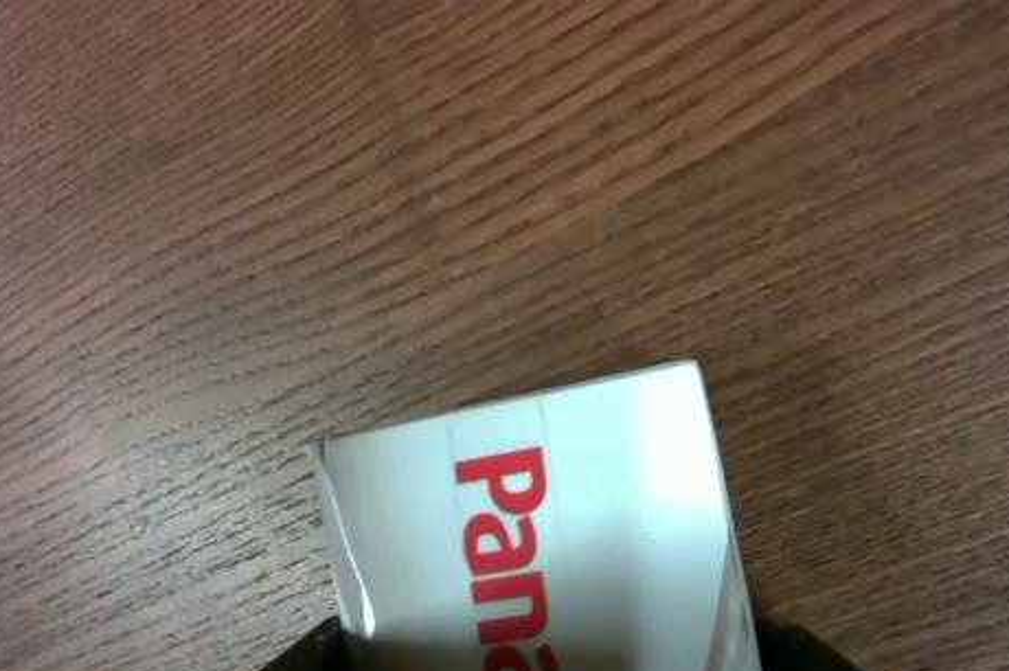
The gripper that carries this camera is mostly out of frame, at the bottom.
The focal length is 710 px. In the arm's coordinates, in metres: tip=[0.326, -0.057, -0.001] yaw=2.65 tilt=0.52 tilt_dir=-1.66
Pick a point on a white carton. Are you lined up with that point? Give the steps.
White carton: at (538, 566)
Spot straight below the gripper: (577, 653)
Error right in the image ≈ 0.000 m
Error up in the image ≈ 0.016 m
Image right, in the arm's axes = (cos(yaw), sin(yaw)) = (cos(2.65), sin(2.65)) = (-0.882, 0.472)
Image up, in the arm's axes = (-sin(yaw), cos(yaw)) = (-0.472, -0.882)
Move = error right * image right + error up * image up = 0.000 * (-0.882, 0.472) + 0.016 * (-0.472, -0.882) = (-0.008, -0.014) m
Goal = tip + move = (0.326, -0.057) + (-0.008, -0.014) = (0.318, -0.071) m
Length of the move = sqrt((-0.008)^2 + (-0.014)^2) = 0.016 m
Lined up (within 0.02 m)? 0.016 < 0.02, so yes
